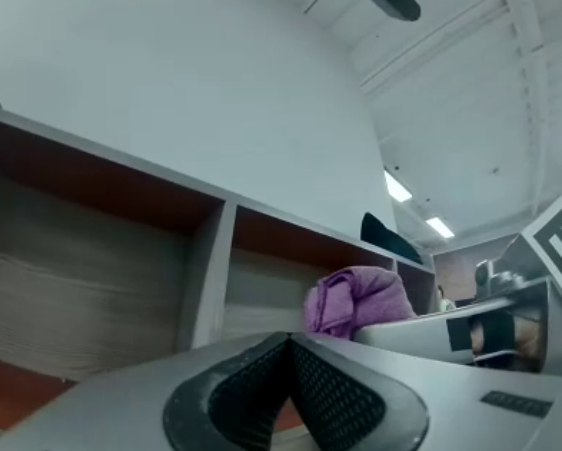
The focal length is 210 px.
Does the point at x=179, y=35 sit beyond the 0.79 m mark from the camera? no
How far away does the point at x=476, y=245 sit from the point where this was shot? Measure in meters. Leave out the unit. 3.915
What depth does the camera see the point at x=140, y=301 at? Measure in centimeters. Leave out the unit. 23.1
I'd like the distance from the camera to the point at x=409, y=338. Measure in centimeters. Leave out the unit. 11.2
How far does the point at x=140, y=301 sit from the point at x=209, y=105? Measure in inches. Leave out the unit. 14.8
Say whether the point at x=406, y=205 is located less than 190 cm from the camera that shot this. no
